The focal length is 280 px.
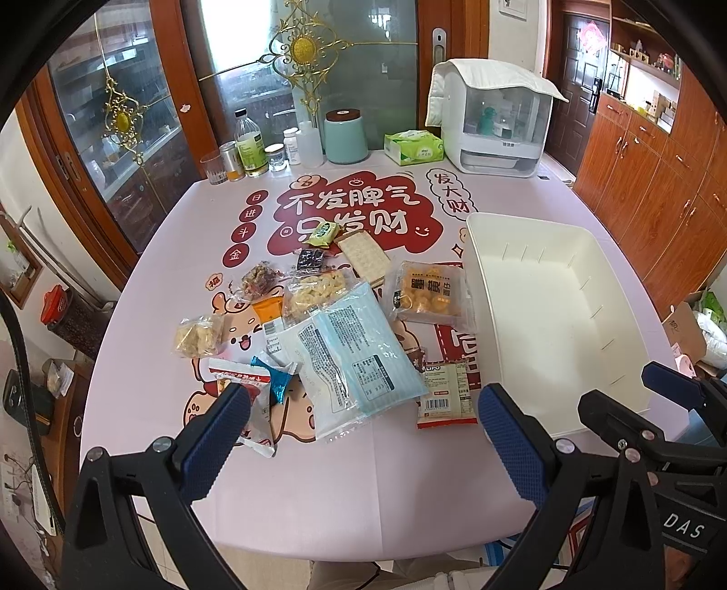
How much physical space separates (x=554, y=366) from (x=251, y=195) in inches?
26.45

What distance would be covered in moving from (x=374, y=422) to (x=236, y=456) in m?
0.165

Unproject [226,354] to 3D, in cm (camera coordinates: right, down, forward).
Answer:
(-18.5, 6.4, 34.6)

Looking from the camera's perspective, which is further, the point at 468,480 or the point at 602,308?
the point at 602,308

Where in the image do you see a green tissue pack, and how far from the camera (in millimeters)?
[414, 146], 567 millimeters

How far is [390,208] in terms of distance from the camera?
0.502 metres

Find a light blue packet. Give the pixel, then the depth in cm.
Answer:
(359, 350), 28.6 cm

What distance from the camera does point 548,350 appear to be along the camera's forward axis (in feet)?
1.021

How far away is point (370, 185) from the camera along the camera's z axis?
0.558m

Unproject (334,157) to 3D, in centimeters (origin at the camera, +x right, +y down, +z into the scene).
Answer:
(-6.8, -37.0, 61.6)

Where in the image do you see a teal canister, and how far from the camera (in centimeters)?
(346, 136), 56.5 centimeters

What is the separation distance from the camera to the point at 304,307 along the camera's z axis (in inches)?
13.66

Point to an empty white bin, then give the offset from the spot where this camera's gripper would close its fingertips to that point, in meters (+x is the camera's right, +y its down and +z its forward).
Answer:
(559,318), offset (0.291, -0.019, 0.205)

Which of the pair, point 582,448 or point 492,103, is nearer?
point 582,448

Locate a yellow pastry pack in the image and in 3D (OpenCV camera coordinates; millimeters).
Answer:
(427, 291), at (80, -20, 333)

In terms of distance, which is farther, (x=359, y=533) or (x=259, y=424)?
(x=259, y=424)

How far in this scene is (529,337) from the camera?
325 mm

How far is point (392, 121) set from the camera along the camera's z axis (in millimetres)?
640

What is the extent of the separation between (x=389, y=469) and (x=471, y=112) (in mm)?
640

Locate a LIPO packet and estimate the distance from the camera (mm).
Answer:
(448, 395), 283 mm

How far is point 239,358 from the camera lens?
0.341 m

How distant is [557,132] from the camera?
196.5 centimetres

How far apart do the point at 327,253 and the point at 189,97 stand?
2.049ft
